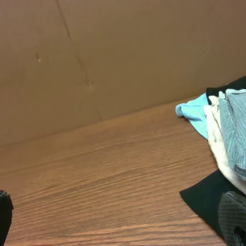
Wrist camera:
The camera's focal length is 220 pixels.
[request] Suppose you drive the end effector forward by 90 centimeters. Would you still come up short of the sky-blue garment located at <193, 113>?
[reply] No.
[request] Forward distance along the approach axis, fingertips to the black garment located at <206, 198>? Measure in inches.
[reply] About 6.2 inches.
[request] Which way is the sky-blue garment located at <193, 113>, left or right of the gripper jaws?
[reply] Right.
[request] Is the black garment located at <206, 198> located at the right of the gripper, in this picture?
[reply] Yes.
